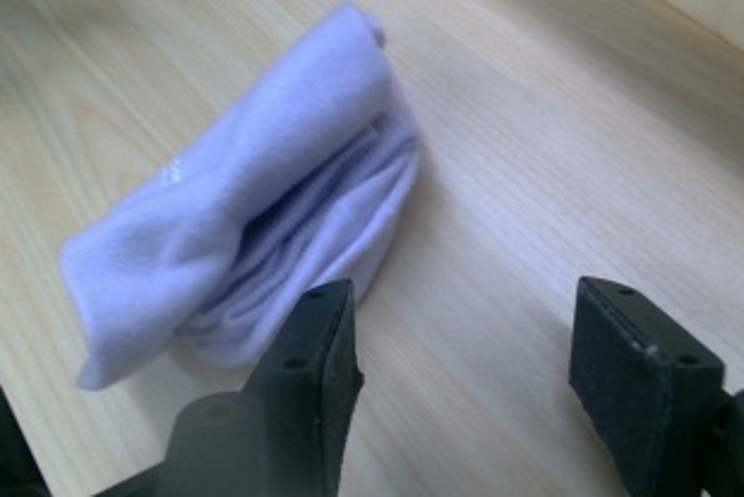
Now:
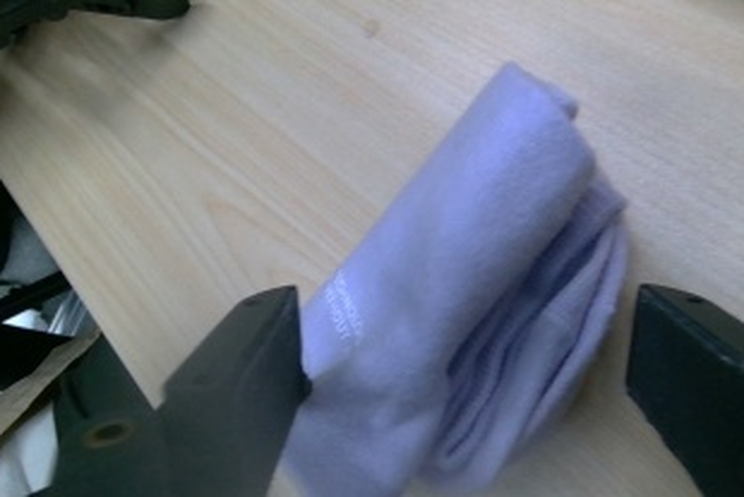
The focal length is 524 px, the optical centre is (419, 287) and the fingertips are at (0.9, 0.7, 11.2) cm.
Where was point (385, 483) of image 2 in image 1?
[156, 309]
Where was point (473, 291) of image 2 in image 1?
[270, 150]
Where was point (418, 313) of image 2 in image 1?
[221, 162]
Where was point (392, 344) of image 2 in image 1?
[194, 183]
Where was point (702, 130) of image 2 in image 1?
[498, 111]
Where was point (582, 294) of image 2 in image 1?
[370, 193]
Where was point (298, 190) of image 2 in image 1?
[167, 107]
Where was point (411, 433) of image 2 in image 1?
[193, 272]
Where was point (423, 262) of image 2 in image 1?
[235, 126]
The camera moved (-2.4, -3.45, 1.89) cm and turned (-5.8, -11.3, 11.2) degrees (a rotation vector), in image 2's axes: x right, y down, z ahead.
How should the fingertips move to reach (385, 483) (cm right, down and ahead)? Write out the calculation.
In image 1: (156, 309)
Lens distortion: small
Without the rotation = (156, 309) rotated by (5.8, 11.3, -11.2) degrees = (279, 294)
Parallax in y = 294 - 483 = -189 px
Pixels from centre = 294 - 287 = 7 px
Depth = (focal length × move down - pixels from centre × move ahead) / parallax = (524 × (-3.45) - 7 × 1.89) / (-189) = (-1807.8 - 13.23) / (-189) = -1821.03 / (-189) = 9.6 cm
Right of the camera = (x - centre x) × depth / focal length = (385 - 419) × 9.6 / 524 = -0.6 cm
Down from the camera = (y - centre y) × depth / focal length = (483 - 287) × 9.6 / 524 = 3.6 cm
Offset = (right, down, depth) - fingertips = (-0.6, 3.6, 9.6) - (0.9, 0.7, 11.2) = (-1.5, 2.9, -1.6) cm
Would closing now pinch that exact spot? no
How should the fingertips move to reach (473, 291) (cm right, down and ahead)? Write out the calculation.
In image 1: (270, 150)
Lens distortion: small
Without the rotation = (270, 150) rotated by (5.8, 11.3, -11.2) degrees = (346, 120)
Parallax in y = 120 - 291 = -171 px
Pixels from centre = 120 - 287 = -167 px
Depth = (focal length × move down - pixels from centre × move ahead) / parallax = (524 × (-3.45) - (-167) × 1.89) / (-171) = (-1807.8 - (-315.63)) / (-171) = -1492.17 / (-171) = 8.7 cm
Right of the camera = (x - centre x) × depth / focal length = (473 - 419) × 8.7 / 524 = 0.9 cm
Down from the camera = (y - centre y) × depth / focal length = (291 - 287) × 8.7 / 524 = 0.1 cm
Offset = (right, down, depth) - fingertips = (0.9, 0.1, 8.7) - (0.9, 0.7, 11.2) = (0.0, -0.6, -2.5) cm
Would closing now pinch that exact spot? maybe
